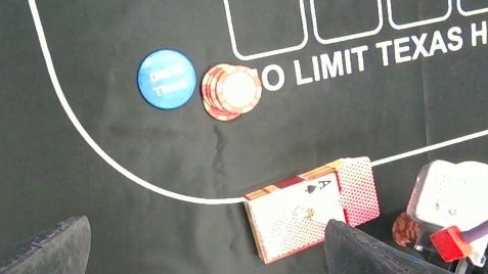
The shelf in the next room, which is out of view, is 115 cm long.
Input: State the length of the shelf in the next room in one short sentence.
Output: The shelf in the next room is 115 cm long.
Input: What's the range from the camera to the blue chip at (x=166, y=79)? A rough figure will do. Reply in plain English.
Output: I'd estimate 13 inches.
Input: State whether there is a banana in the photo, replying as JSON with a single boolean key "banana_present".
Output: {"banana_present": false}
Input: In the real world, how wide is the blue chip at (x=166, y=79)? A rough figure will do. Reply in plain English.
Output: That'd be about 2 inches.
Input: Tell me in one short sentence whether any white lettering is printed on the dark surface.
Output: Yes, white lettering is printed on the dark surface.
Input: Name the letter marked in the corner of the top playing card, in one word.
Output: A
